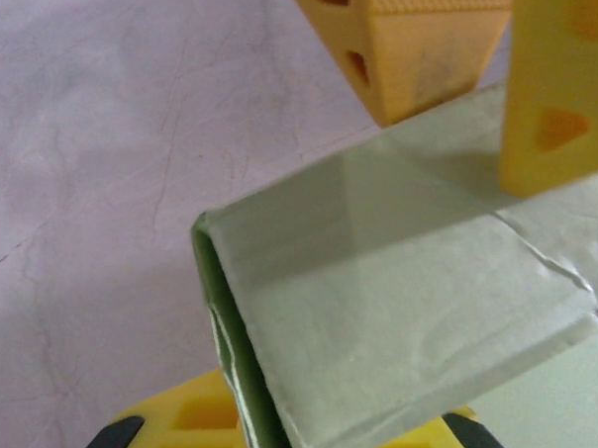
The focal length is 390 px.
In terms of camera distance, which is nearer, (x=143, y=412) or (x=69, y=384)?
(x=143, y=412)

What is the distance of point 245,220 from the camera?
0.181ft

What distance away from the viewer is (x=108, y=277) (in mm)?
160

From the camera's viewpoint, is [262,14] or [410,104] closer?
[410,104]

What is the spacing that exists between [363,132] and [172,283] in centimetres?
10.2

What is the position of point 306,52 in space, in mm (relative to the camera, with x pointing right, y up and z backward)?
(3, 81, -183)

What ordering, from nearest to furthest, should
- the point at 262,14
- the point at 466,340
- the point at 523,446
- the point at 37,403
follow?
the point at 466,340 → the point at 523,446 → the point at 37,403 → the point at 262,14

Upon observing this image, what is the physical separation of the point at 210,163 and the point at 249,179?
20 millimetres

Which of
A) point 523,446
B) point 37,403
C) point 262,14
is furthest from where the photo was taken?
point 262,14

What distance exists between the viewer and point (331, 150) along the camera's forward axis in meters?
0.17

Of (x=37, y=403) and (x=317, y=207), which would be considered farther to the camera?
(x=37, y=403)

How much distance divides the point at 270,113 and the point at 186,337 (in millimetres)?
103

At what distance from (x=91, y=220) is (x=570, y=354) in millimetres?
195

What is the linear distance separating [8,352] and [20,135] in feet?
0.34

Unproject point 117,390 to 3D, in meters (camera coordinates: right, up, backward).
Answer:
(-0.070, -0.064, -0.146)

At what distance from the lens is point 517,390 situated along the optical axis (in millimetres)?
133

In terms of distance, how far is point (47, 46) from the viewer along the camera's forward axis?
0.20 meters

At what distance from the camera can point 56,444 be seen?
14.3 cm

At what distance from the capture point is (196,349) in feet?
0.48

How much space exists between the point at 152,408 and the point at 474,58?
79mm

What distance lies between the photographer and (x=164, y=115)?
18.2cm

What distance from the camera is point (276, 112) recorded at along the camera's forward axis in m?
0.18

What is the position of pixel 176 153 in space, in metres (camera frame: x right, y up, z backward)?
(-0.055, 0.032, -0.175)
